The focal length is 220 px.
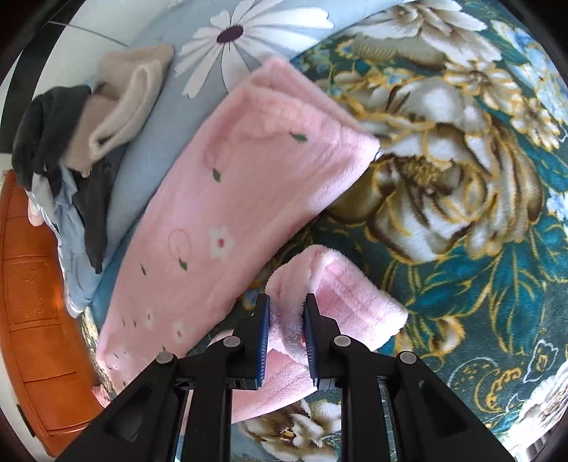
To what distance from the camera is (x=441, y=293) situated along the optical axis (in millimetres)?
131

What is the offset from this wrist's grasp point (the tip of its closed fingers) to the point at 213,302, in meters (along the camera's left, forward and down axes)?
(0.065, 0.066, 0.017)

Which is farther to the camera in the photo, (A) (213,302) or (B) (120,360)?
(B) (120,360)

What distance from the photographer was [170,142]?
0.21 meters

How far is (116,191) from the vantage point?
9.35 inches

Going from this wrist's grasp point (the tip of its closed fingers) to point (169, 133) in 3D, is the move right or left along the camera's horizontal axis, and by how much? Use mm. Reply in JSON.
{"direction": "left", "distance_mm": 131}

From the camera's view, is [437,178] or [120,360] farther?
[120,360]

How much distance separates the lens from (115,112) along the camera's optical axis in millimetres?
189

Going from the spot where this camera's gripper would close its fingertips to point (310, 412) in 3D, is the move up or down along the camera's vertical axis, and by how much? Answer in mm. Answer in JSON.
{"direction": "down", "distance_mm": 131}

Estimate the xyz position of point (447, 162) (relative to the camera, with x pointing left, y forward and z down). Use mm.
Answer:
(-132, 128, -65)

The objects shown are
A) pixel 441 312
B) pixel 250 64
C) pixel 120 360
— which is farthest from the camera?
pixel 120 360

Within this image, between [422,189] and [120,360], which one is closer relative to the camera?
[422,189]

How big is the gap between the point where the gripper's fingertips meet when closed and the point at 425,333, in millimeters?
116

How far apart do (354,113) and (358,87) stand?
31 millimetres

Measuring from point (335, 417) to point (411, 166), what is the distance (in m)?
0.24

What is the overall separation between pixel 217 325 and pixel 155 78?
314 millimetres

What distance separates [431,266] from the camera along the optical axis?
0.443 feet

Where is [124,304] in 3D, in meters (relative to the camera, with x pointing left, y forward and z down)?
(0.233, 0.255, 0.087)

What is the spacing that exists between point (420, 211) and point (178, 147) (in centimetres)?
24.3

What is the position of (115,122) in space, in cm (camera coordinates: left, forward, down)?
(22.6, 19.7, -16.5)

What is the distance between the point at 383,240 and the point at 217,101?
207 millimetres

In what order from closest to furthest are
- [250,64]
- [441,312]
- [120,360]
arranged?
1. [441,312]
2. [250,64]
3. [120,360]

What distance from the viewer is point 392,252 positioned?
146mm

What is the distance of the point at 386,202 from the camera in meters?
0.15

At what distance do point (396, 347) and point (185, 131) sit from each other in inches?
11.46

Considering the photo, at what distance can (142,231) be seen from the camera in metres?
0.23

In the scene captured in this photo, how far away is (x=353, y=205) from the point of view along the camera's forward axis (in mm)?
158
